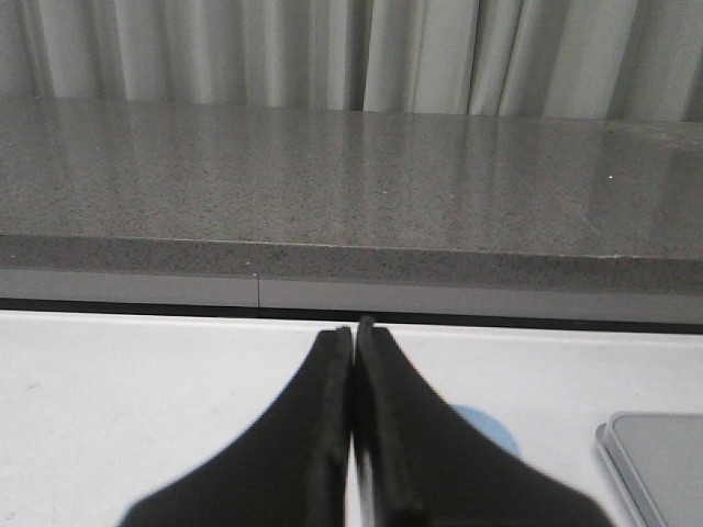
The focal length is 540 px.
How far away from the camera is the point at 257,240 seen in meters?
0.56

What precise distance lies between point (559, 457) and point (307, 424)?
0.43m

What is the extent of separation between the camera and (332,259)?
1.839 ft

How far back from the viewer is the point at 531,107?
3.784 ft

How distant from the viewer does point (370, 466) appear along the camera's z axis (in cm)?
8.6

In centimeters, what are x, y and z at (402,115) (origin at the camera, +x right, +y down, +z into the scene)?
(10.1, -24.9, 108.9)

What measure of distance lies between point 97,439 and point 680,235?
61.9 cm

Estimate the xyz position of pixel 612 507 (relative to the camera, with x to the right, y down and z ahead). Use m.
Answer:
(0.192, 0.199, 0.401)

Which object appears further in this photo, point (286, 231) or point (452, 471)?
point (286, 231)

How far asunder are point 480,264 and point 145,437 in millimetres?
351

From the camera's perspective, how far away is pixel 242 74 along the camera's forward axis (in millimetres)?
1130

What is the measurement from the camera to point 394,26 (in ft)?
3.51

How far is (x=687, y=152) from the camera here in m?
0.92

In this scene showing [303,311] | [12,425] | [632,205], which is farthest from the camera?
[632,205]

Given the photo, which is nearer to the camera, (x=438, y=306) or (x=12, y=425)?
(x=12, y=425)

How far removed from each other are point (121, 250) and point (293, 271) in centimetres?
17.8

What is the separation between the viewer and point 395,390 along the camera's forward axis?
90 millimetres

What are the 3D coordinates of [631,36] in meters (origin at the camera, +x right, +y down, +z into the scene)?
(0.550, -0.400, 1.073)

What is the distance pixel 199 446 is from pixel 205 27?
2.805 ft

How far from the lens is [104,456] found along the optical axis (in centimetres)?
42.4

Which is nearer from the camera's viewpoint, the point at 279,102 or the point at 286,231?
the point at 286,231

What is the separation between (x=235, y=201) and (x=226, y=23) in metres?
0.58

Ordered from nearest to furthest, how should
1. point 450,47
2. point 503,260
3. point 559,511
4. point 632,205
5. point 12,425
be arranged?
point 559,511 < point 12,425 < point 503,260 < point 632,205 < point 450,47
